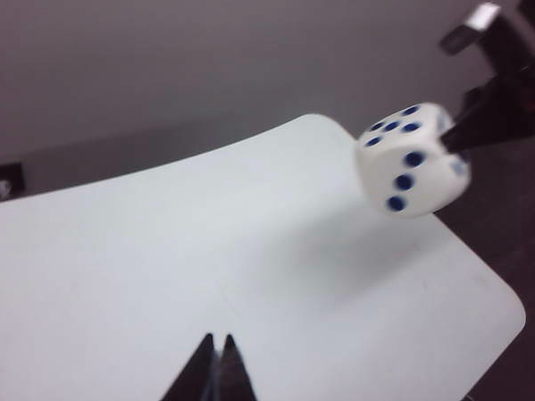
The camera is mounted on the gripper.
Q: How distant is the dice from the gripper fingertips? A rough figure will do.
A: It's 319 mm.
